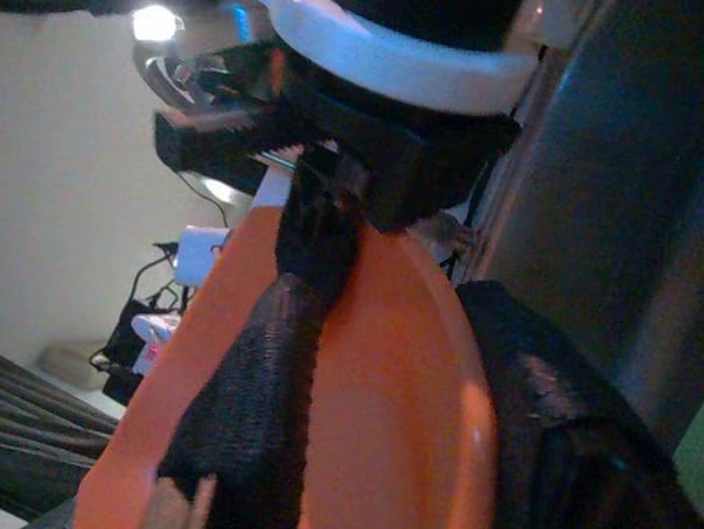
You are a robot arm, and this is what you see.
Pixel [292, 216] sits 161 mm from the camera.
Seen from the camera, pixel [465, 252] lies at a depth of 485 mm.
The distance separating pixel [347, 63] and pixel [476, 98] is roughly 28 mm.
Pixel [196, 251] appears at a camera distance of 503 mm.
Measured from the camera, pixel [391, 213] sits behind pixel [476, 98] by 21 mm.
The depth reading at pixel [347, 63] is 100 mm.
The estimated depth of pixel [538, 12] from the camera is 438 mm.
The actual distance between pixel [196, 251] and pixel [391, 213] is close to 419 mm.
